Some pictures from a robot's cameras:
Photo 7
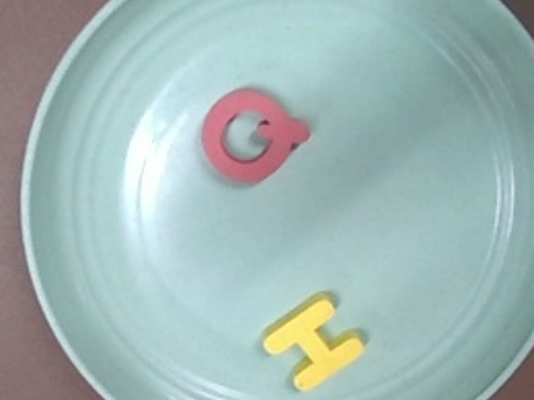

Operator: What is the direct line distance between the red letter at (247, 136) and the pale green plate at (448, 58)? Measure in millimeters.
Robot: approx. 77 millimetres
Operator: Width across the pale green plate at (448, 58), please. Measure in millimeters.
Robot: approx. 198 millimetres
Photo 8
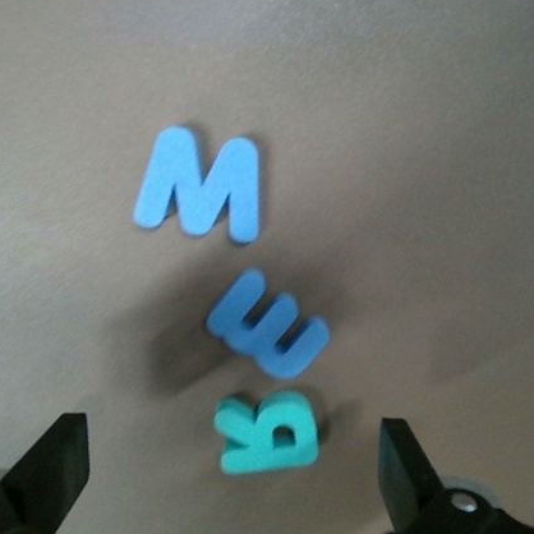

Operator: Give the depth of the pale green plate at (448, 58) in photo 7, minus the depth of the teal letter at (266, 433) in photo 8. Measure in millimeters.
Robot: 115 millimetres
